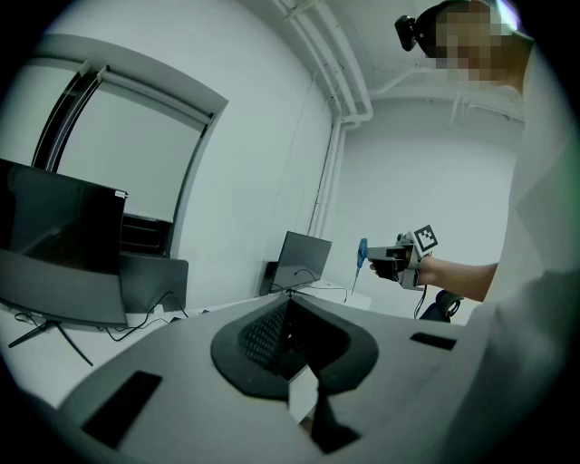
### If I drew a straight line from point <296, 241> to point <225, 187>, how long would it be? Answer in mm. Number only.
478

### If I drew a straight line from point <406, 306> to point <327, 140>, how long would it be? Answer in mm. Number only.
1928

### If I drew a straight line from point <348, 170> to point <218, 256>, how long would it be? Answer in mm. Number only.
1643

### I'd like the distance from the camera to point <296, 241>. Answer in mm. Number only.
772

